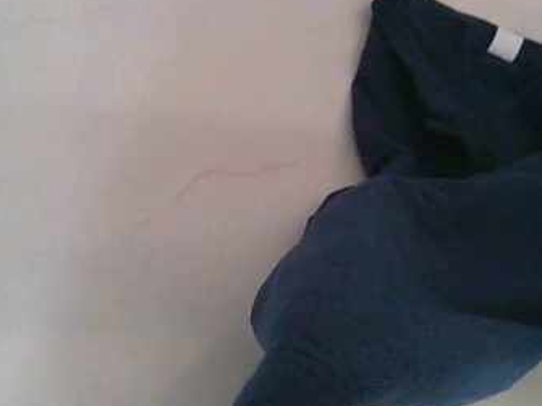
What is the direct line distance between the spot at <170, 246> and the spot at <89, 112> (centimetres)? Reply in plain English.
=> The segment joining the spot at <170, 246> and the spot at <89, 112> has a length of 10 centimetres.
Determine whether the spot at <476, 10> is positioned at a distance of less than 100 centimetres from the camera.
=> yes
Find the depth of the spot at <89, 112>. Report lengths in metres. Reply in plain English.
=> The range from the camera to the spot at <89, 112> is 0.41 metres.
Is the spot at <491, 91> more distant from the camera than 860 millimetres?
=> no
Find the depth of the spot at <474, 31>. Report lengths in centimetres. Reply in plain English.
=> The estimated depth of the spot at <474, 31> from the camera is 54 centimetres.
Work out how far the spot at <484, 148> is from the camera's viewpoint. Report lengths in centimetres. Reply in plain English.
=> From where the picture was taken, the spot at <484, 148> is about 48 centimetres away.
